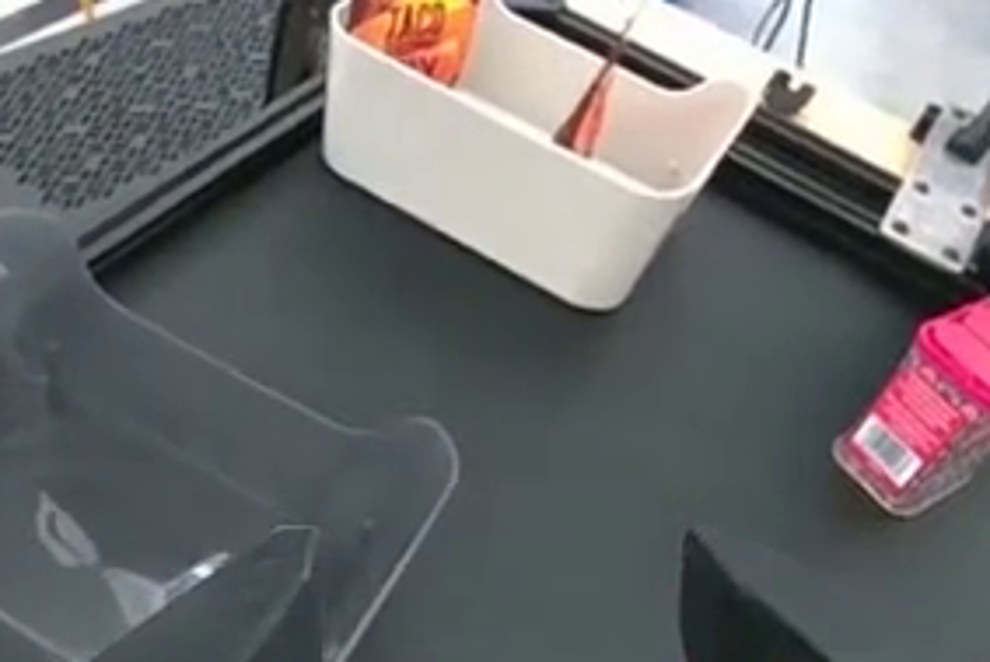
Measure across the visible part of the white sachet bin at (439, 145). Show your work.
Actual size ≈ 18.3 cm
Edge pixels: (329, 66), (687, 206)
Size in pixels = √((687 - 329)² + (206 - 66)²) = 384 px
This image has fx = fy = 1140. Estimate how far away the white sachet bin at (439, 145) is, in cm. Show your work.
Distance from the camera = focal length × actual size / size in pixels = 1140 × 18.3 / 384 = 54.3 cm
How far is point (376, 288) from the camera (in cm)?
54.7
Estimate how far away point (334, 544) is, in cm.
42.7
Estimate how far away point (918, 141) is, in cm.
74.7
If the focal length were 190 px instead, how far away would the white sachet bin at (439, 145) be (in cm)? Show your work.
Distance from the camera = focal length × actual size / size in pixels = 190 × 18.3 / 384 = 9.1 cm
